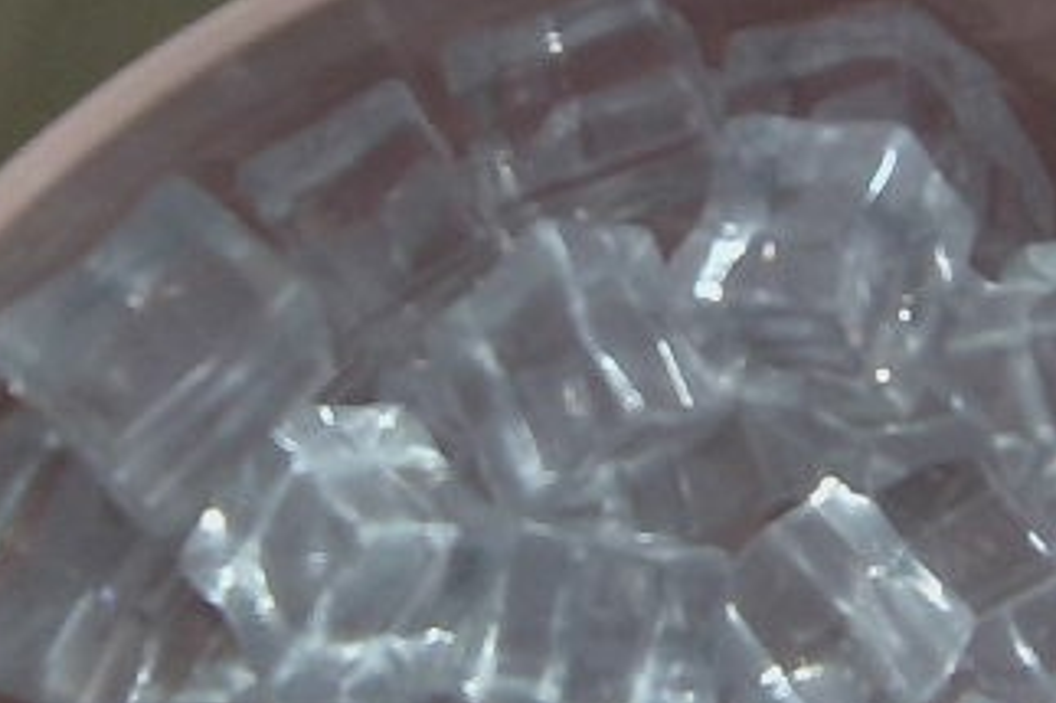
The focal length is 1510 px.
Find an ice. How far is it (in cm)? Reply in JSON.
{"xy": [178, 331], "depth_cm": 14.3}
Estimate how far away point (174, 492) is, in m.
0.147
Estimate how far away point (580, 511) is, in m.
0.158
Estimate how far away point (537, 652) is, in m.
0.156
